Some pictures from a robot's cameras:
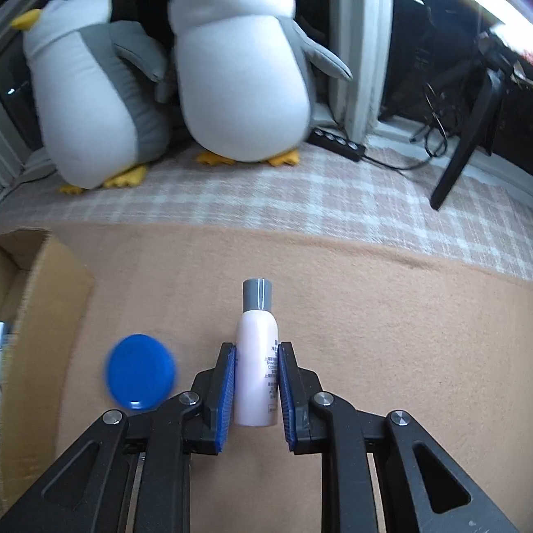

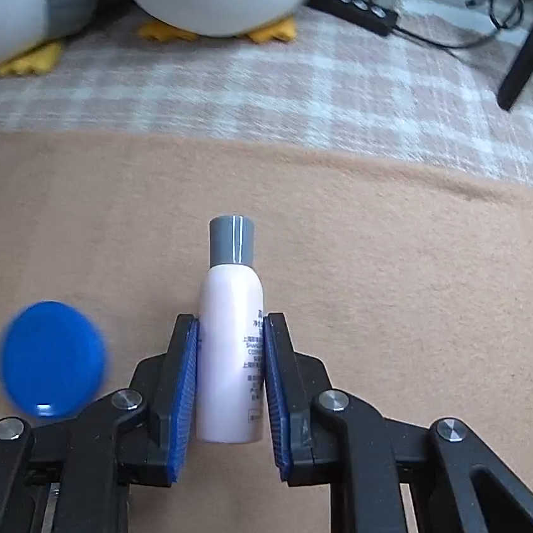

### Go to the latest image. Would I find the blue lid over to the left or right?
left

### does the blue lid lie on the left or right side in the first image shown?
left

